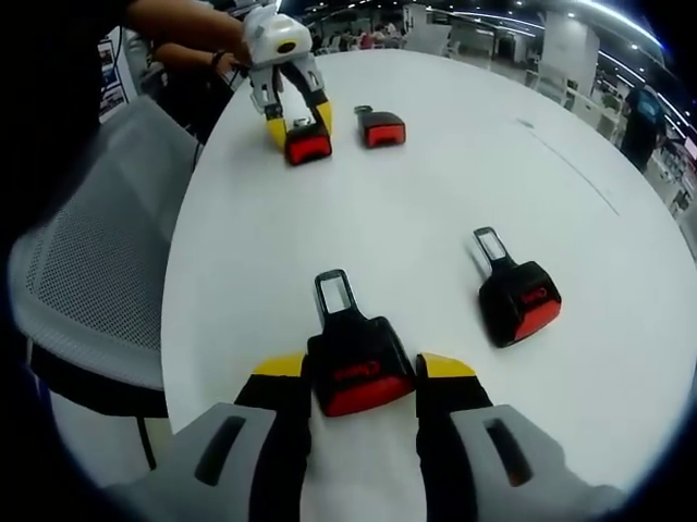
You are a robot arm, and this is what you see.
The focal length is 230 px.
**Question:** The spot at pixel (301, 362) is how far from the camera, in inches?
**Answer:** 3.8 inches

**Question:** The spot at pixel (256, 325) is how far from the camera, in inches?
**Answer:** 5.7 inches

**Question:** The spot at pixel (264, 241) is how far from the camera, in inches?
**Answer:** 7.5 inches

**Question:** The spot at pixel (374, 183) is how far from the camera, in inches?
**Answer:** 8.8 inches

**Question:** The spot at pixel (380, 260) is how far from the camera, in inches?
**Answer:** 6.7 inches

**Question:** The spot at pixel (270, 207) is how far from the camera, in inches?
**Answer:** 8.5 inches

